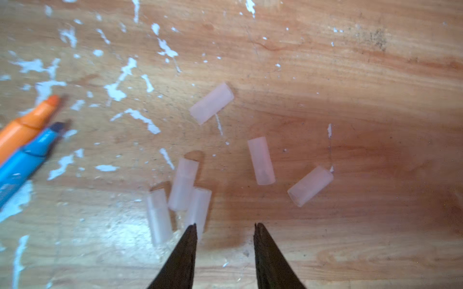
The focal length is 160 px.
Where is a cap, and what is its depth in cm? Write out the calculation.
Position in the image: (261, 160)
Edge pixels: (256, 138), (267, 184)
Size in pixels = √((267 − 256)² + (184 − 138)²) = 47 px
Actual size ≈ 3.6 cm
Depth = focal length × actual size ÷ size in pixels = 160 × 3.6 ÷ 47 = 12.3 cm
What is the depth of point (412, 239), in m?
0.15
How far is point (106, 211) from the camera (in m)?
0.13
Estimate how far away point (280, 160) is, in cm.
14.4
